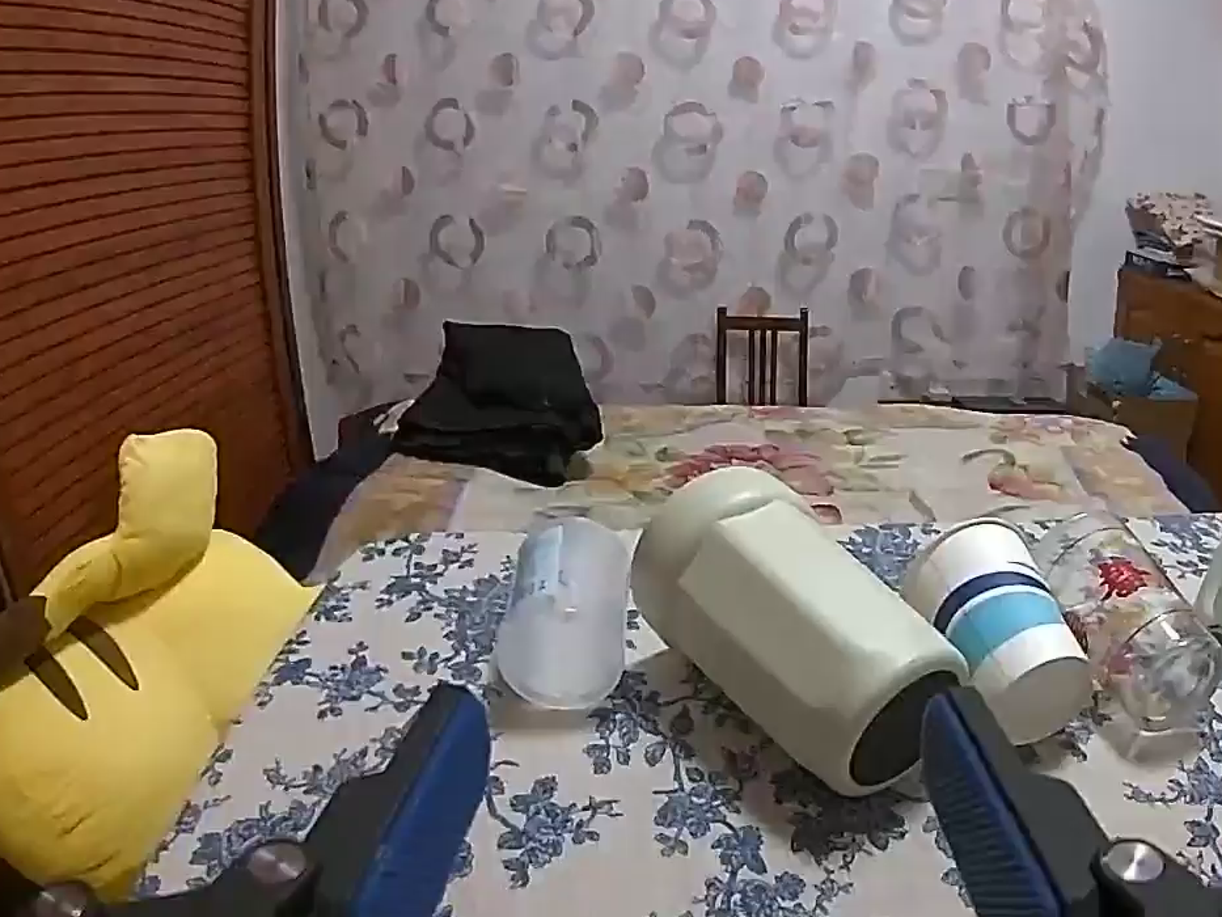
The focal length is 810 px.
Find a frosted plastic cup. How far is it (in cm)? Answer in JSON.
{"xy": [561, 608], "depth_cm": 32.5}
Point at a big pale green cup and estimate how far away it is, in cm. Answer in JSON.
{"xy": [794, 638], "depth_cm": 28.2}
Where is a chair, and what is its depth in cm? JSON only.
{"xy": [761, 356], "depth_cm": 218.0}
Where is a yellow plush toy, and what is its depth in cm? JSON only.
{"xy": [113, 658], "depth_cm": 48.5}
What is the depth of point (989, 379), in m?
2.197
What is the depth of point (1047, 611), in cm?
30.8
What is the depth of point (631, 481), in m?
1.247
